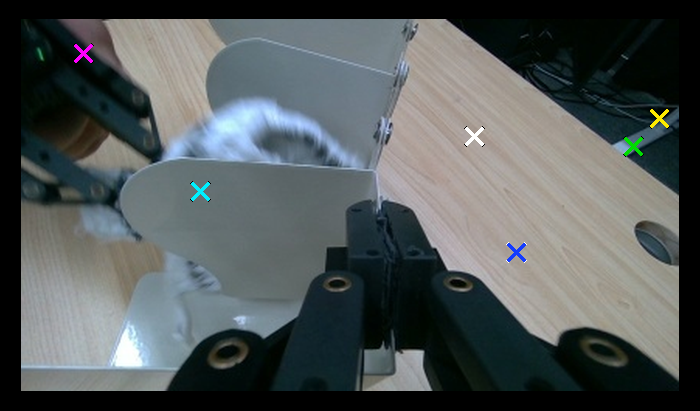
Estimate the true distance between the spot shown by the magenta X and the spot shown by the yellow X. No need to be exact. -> About 87 inches apart.
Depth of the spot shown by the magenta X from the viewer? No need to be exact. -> I'd estimate 6 inches.
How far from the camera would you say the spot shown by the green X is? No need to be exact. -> Its depth is about 57 inches.
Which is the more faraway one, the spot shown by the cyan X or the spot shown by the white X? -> The spot shown by the white X, by depth.
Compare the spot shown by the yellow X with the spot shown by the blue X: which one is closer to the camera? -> The spot shown by the blue X, by the look of it.
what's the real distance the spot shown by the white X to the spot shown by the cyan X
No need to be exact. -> Best guess: 13 inches.
